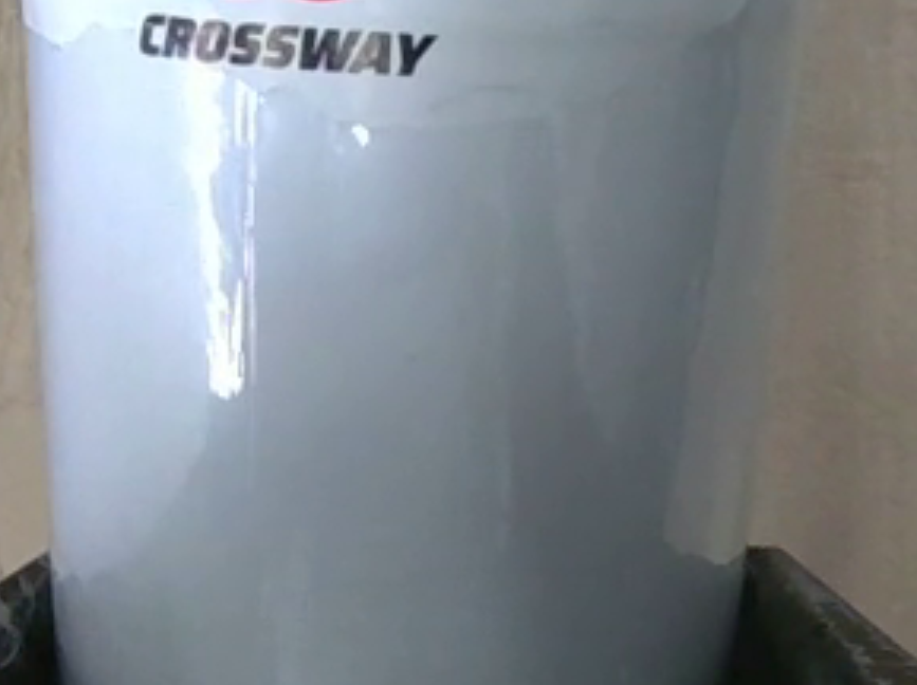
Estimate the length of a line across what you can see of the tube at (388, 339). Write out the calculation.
True size ~ 5.7 cm
Opposite edges: (42, 339), (763, 339)
Size in pixels = 763 - 42 = 721 px
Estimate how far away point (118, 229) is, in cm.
9.9
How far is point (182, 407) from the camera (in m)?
0.099
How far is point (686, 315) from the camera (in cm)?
10.3
